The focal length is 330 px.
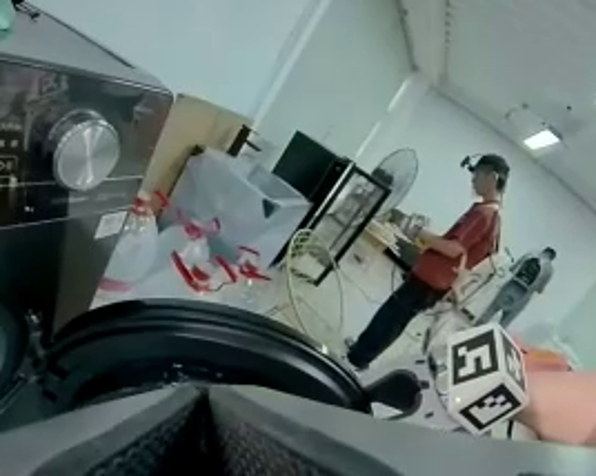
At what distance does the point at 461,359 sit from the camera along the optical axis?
1.096 ft

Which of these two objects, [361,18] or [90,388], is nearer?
[90,388]

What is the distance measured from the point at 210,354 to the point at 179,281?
0.553 metres

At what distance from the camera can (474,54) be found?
3.503 metres

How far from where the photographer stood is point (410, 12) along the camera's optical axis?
305.8 centimetres

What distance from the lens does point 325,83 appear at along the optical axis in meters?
2.529

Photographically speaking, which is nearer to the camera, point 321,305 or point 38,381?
point 38,381

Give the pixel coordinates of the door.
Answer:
[194,334]

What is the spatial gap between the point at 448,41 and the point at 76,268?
14.837 ft

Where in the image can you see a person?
(439, 259)

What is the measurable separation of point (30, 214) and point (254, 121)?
1695mm

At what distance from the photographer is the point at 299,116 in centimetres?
249.4

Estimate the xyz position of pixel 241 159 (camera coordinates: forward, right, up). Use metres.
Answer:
(1.738, -0.289, 0.421)

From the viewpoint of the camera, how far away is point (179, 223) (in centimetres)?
126.4

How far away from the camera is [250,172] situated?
1687mm

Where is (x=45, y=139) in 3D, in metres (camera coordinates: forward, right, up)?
(0.188, -0.177, 0.073)

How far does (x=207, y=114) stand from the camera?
4.735ft

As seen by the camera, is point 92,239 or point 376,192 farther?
point 376,192

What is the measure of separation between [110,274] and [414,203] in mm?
4552
